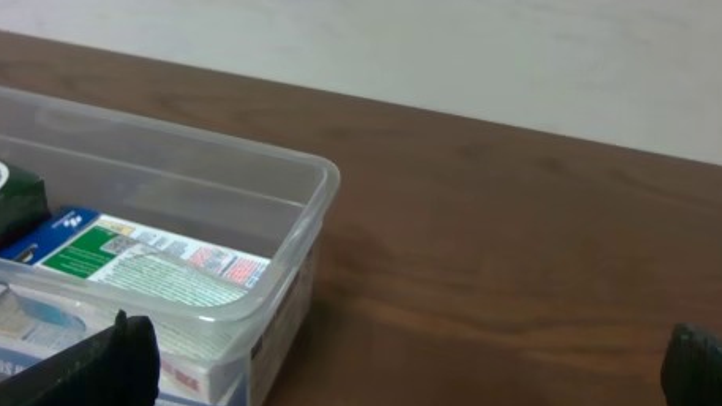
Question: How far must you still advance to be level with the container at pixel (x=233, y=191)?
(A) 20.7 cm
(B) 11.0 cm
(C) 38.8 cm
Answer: A

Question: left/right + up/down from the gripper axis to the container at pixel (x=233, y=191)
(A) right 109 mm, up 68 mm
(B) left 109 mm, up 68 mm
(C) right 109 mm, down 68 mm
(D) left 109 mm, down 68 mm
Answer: D

